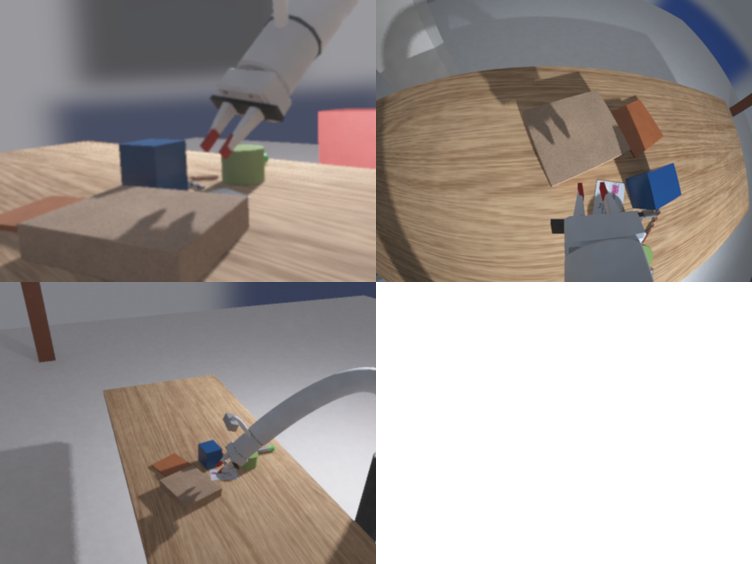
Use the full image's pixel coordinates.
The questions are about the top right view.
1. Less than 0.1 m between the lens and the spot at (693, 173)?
no
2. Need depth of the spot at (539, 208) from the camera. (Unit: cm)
22.0 cm
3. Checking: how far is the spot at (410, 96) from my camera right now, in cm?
24.5 cm
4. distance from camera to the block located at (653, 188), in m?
0.186 m
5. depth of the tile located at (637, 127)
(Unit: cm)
28.5 cm
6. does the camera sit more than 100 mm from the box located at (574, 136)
yes
